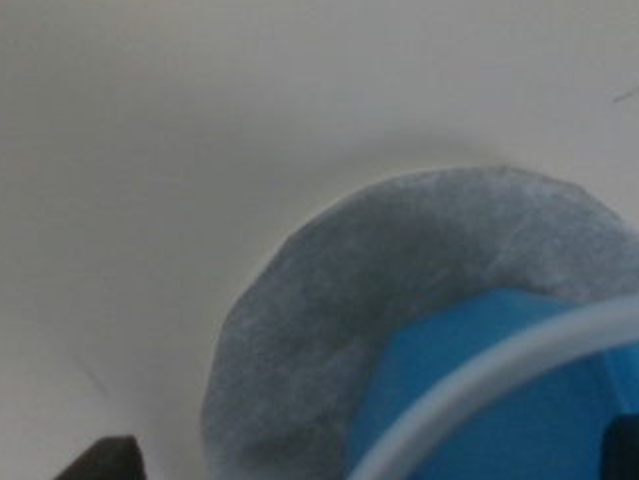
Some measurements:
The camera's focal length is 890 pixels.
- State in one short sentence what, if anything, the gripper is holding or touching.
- It isn't clear that the gripper is holding anything, as only dark tips show at the bottom edge.
- Depth reading at the spot near (513, 431)? Measure in inches. Answer in a sentence.
- The spot near (513, 431) has a depth from the camera of 6.1 inches.
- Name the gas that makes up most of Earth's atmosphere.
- Nitrogen
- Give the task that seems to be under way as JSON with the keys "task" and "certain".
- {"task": "possibly reaching towards or handling a blue object with a curved white band", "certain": false}
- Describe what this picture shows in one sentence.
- A blurry close-up shows a blue object and a curved white band over a roundish grey piece on a plain pale surface, with dark tips at the bottom edge.
- How far off is the spot near (314, 348) from whoever took this picture? Measure in inches. Answer in a sentence.
- The picture puts the spot near (314, 348) at a depth of 5.7 inches.
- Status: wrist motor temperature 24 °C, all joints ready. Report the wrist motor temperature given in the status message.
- 24 °C
